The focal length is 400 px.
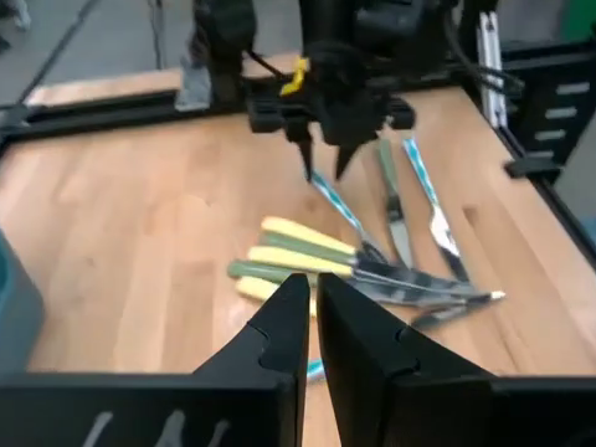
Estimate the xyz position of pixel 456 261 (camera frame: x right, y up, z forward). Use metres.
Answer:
(0.159, -0.038, 0.412)

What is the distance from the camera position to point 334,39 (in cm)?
36.2

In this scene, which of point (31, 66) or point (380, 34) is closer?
point (380, 34)

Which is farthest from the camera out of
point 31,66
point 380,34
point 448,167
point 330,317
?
point 31,66

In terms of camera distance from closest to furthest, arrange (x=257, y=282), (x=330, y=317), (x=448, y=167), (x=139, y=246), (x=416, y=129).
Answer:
1. (x=330, y=317)
2. (x=257, y=282)
3. (x=139, y=246)
4. (x=448, y=167)
5. (x=416, y=129)

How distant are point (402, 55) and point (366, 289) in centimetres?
21.2

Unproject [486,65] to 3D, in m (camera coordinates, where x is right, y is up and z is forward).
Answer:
(0.256, 0.216, 0.562)

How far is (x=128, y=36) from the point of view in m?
2.89

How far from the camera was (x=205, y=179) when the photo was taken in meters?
0.53

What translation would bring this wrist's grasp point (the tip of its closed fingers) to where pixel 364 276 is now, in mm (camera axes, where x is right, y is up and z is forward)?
(62, -33, 296)

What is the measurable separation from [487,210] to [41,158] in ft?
2.05

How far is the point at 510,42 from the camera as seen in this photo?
0.68m

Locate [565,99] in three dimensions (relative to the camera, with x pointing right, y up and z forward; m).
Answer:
(0.423, 0.196, 0.658)

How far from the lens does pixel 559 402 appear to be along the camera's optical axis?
1.41 inches

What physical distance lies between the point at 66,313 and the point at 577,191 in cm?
178.3

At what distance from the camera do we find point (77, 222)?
0.49 m

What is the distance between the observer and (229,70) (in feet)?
1.96

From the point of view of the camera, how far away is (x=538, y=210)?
454 mm

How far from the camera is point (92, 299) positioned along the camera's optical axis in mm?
414

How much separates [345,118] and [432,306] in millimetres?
192

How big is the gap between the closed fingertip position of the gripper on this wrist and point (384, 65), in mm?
286

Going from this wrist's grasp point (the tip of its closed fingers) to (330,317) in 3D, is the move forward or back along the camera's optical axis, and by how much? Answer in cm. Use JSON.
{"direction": "back", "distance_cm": 2.0}

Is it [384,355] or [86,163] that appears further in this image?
[86,163]

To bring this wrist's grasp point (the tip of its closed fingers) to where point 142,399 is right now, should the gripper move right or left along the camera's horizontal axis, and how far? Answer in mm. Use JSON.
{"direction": "left", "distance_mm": 17}

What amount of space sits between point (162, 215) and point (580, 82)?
2.147ft

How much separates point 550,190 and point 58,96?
0.78 m

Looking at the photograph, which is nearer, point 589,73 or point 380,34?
point 380,34
